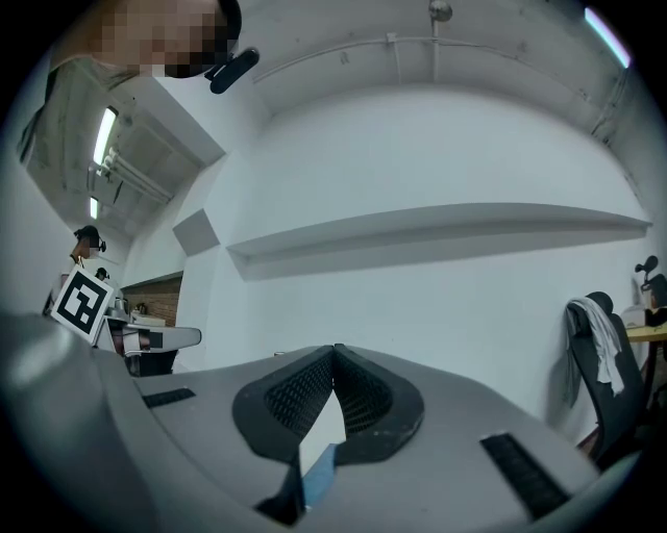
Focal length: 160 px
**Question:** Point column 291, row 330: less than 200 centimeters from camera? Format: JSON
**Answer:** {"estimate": true}

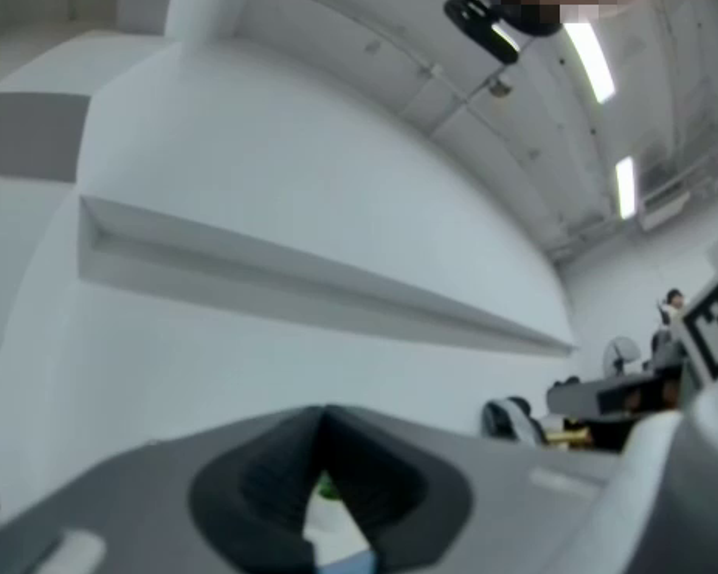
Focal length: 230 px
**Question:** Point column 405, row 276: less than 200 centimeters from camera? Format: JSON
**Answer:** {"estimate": true}

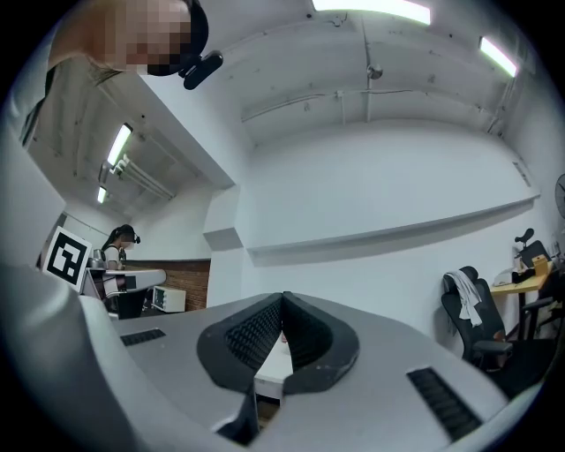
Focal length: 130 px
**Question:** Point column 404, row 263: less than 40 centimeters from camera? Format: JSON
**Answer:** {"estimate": false}

